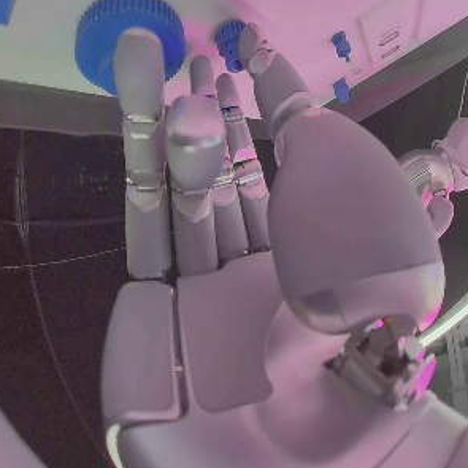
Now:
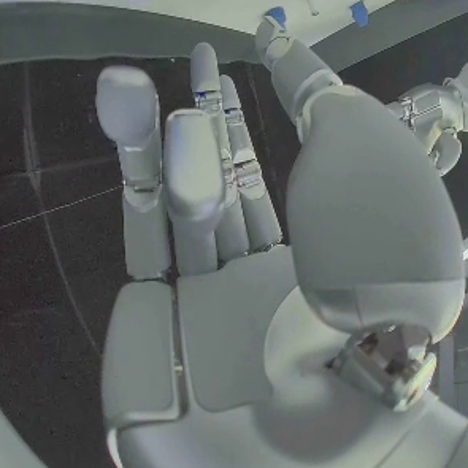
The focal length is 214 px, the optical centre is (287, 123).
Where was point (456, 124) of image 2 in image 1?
[446, 186]
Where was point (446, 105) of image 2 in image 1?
[435, 168]
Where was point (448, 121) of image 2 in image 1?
[438, 184]
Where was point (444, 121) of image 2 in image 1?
[435, 184]
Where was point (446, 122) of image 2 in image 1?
[436, 186]
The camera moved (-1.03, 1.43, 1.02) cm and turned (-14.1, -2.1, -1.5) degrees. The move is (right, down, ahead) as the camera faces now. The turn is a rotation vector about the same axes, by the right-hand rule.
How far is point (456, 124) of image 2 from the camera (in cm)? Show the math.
Same point in image 1: (446, 186)
Lens distortion: too large to triangulate
Depth ≈ 26.2 cm
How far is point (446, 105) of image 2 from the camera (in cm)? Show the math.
Same point in image 1: (435, 168)
Lens distortion: too large to triangulate
Depth ≈ 26.0 cm
